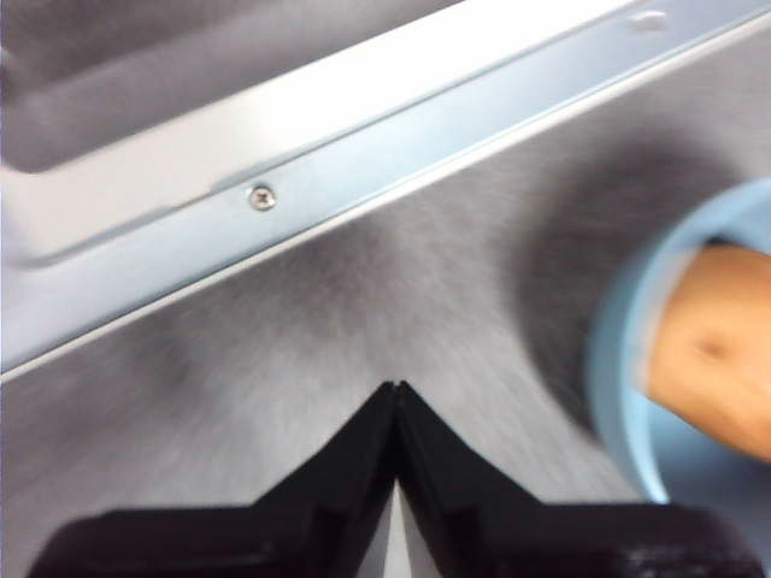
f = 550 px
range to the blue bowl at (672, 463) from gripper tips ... 5 in.
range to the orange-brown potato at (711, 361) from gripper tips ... 4 in.
